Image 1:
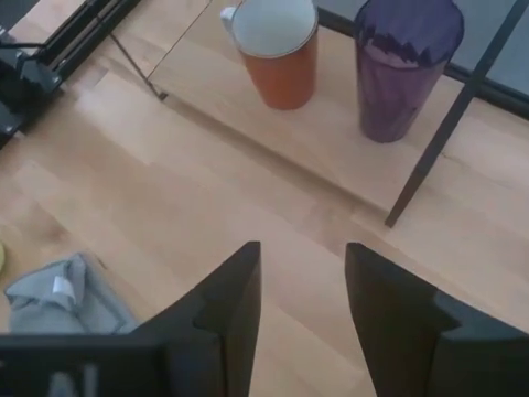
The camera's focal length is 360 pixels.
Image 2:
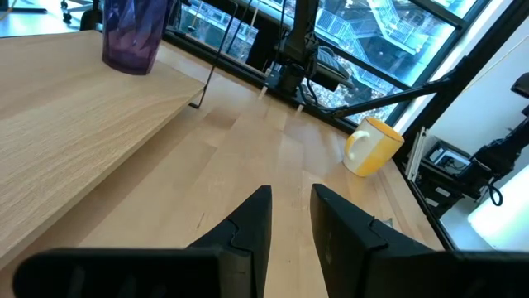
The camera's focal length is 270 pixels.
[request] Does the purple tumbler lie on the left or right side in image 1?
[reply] Right
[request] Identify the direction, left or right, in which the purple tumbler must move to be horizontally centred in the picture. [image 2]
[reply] Right
